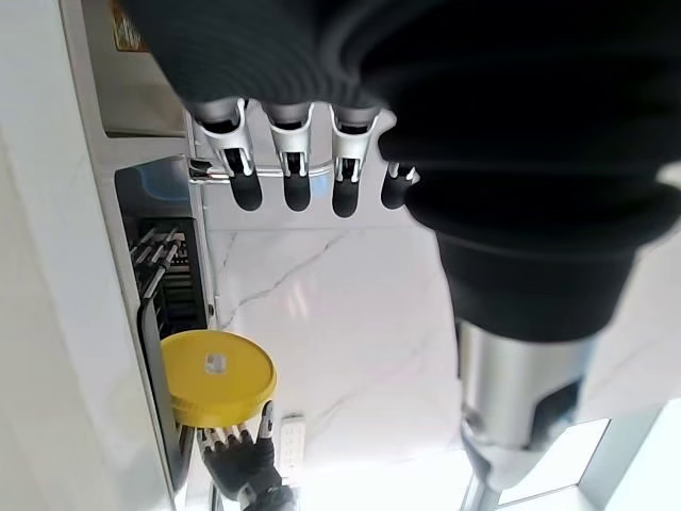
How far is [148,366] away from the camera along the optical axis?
26.7 cm

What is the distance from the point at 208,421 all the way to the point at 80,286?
282mm

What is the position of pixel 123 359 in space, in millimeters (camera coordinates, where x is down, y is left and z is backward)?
(59, 155, -231)

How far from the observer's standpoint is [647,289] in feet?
3.591

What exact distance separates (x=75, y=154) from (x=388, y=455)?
4.072 ft

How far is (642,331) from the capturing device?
117.8 cm

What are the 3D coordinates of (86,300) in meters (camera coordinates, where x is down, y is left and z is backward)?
(0.015, 0.148, -0.189)

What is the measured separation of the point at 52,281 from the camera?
0.162 metres

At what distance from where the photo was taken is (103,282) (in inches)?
8.19

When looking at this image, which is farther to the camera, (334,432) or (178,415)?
(334,432)

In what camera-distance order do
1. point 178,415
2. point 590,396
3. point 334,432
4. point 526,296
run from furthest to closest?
1. point 590,396
2. point 334,432
3. point 178,415
4. point 526,296

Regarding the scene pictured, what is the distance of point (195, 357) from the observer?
0.488 meters

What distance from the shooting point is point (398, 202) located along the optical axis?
16.6 centimetres

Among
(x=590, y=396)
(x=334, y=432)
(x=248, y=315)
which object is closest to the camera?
(x=248, y=315)

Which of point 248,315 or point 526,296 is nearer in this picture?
point 526,296

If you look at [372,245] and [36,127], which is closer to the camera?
[36,127]

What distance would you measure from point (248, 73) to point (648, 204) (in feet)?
0.248

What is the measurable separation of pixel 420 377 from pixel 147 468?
90.2 centimetres

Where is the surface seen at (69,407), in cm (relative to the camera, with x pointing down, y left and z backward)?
(7.5, 15.6, -18.6)

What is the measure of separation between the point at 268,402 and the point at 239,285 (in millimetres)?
382

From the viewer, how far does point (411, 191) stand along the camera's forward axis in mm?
64

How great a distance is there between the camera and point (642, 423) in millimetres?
1432

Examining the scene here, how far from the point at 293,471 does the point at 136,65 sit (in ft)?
3.531
